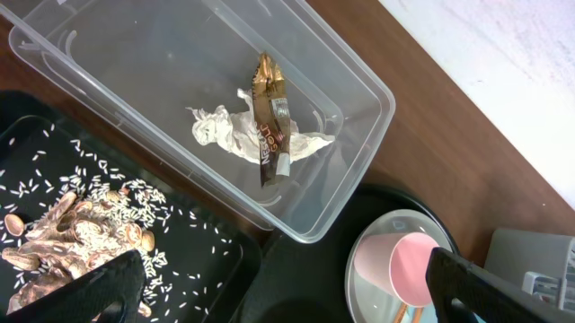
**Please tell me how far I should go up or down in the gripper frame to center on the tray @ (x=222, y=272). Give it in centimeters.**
down by 17.2 cm

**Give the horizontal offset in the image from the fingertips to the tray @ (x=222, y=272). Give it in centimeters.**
left by 7.1 cm

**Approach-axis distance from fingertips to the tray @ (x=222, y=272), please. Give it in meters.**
0.158 m

